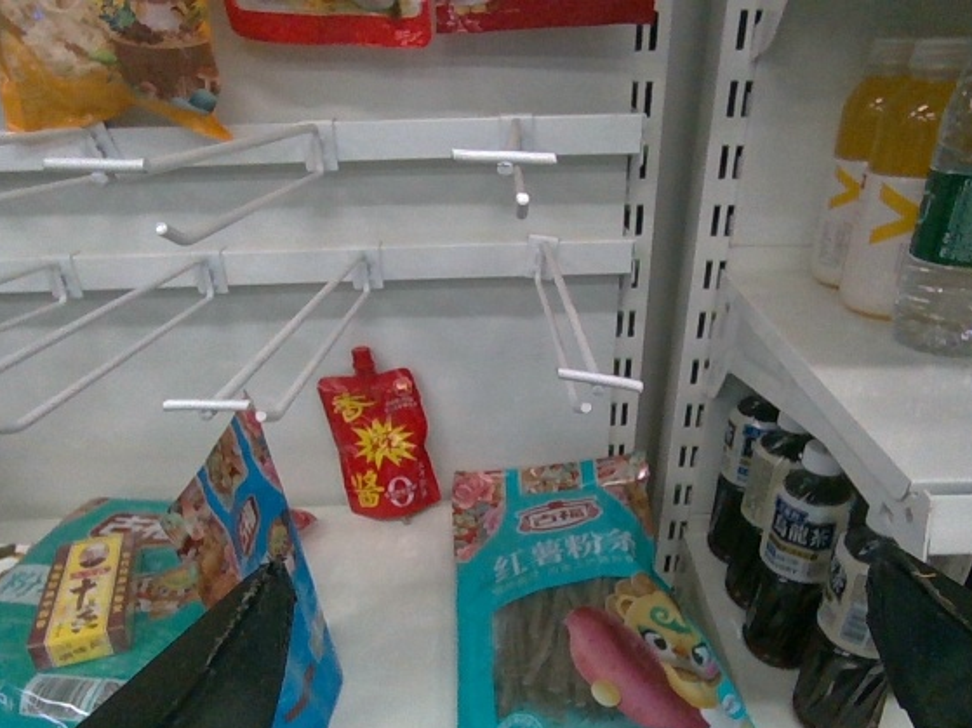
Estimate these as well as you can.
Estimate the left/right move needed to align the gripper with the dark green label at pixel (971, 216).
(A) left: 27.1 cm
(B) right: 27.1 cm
(B)
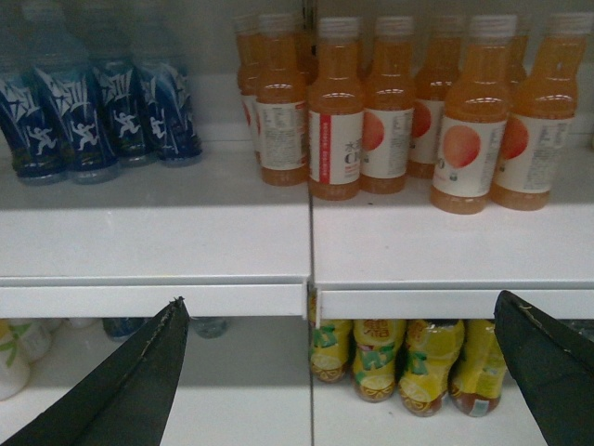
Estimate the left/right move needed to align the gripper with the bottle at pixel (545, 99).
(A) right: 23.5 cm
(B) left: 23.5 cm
(A)
